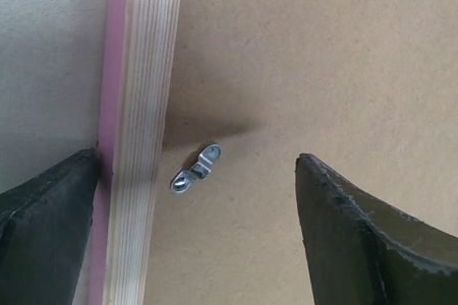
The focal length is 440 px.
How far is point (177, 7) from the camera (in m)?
0.127
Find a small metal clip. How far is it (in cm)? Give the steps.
Pixel: (198, 171)
Endpoints: (174, 192), (220, 147)
Size in the image = sqrt((220 - 174)^2 + (192 - 147)^2) = 64 px
True size ≈ 2.3 cm
Depth = focal length * true size / size in the image = 440 * 2.3 / 64 = 15.8 cm
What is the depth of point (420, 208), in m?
0.249
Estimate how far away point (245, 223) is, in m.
0.187
